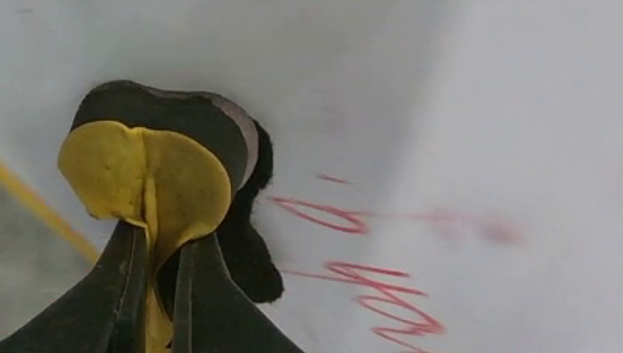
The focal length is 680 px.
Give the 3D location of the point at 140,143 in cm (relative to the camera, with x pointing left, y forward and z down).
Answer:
(3.1, 11.9, -0.6)

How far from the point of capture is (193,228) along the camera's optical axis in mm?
126

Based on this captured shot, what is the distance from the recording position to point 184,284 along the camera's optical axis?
10.1 centimetres

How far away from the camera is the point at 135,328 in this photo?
3.41 inches

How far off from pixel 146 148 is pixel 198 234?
0.062ft

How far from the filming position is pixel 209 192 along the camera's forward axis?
12.3cm

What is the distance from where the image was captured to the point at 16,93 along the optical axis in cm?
17.4

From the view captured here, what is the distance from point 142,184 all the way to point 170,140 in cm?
1.1

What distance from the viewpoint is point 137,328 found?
87 millimetres

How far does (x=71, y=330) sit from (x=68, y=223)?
0.127 meters

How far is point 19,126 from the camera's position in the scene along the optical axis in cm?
17.9

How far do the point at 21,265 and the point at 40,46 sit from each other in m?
0.071

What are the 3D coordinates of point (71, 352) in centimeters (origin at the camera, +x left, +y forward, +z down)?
(2.7, 7.5, 2.0)

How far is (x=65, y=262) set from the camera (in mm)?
206

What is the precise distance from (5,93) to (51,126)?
0.62 inches

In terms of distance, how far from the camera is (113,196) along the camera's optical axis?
124 mm

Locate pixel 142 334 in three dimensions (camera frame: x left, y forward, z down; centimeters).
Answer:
(2.1, 8.2, 1.9)
